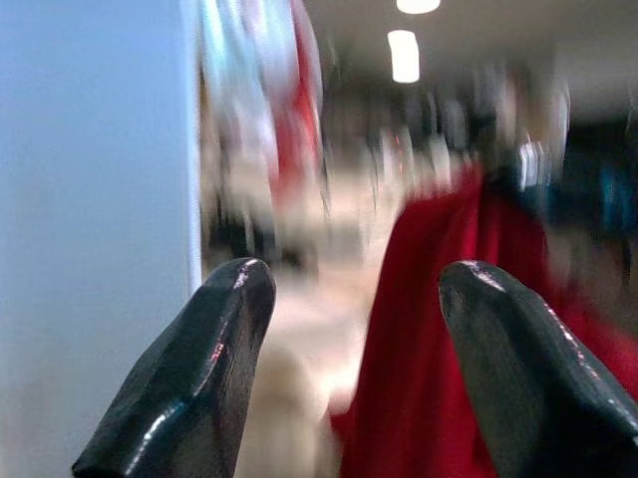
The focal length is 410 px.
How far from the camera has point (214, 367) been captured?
6.2 cm

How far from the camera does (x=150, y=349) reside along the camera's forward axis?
6.7cm

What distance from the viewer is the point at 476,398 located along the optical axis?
8.4 cm

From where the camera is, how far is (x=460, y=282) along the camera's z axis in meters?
0.094

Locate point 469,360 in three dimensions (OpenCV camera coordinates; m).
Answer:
(0.032, 0.027, 0.087)

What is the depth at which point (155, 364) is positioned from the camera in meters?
0.063

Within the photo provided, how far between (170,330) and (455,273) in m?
0.066

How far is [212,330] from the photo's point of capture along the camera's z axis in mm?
67

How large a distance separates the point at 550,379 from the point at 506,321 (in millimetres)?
13

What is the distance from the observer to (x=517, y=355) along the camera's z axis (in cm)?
6.6

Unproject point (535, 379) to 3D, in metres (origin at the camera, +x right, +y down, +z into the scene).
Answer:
(0.033, 0.022, 0.062)

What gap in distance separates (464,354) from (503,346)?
2.2 cm

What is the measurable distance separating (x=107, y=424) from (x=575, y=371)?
0.226 feet

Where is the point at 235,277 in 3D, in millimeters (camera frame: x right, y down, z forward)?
(-18, 8, 85)

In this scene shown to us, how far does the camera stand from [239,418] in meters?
0.074

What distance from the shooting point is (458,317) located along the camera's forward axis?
93mm
